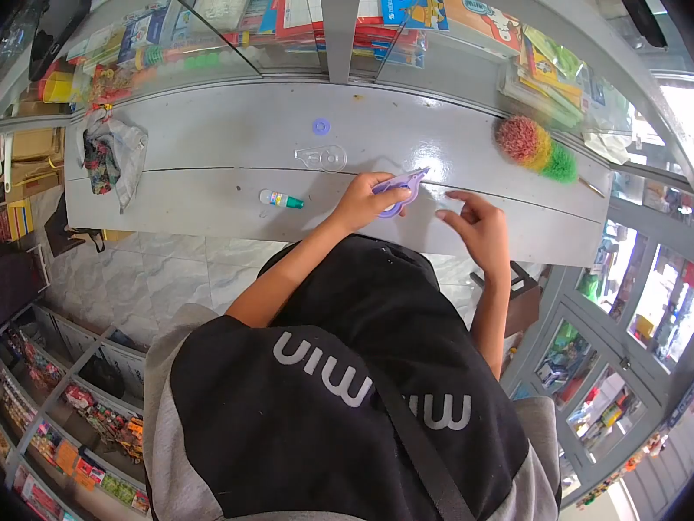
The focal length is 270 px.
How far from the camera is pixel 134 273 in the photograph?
4.582 feet

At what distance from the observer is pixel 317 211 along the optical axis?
467 millimetres

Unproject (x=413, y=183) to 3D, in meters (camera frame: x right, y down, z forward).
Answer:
(0.086, -0.100, 0.330)

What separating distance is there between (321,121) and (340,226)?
0.21 m

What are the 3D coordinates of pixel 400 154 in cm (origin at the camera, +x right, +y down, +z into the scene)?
(9.3, -18.3, 43.1)

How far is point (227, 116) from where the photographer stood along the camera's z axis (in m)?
0.39

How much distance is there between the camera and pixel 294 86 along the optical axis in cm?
38.1

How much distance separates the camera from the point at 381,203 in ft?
1.02

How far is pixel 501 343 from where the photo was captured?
312 millimetres

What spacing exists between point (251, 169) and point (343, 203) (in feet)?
0.70

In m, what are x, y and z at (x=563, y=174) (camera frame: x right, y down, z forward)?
(0.462, -0.180, 0.407)

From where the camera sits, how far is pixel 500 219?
11.14 inches

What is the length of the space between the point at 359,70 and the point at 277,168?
224 millimetres

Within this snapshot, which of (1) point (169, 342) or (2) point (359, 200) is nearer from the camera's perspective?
(1) point (169, 342)

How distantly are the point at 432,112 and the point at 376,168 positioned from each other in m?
0.15

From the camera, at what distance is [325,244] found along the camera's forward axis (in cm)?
33.7

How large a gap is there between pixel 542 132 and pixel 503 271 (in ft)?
1.03

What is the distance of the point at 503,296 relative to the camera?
29.3 centimetres

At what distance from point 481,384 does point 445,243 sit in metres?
0.34
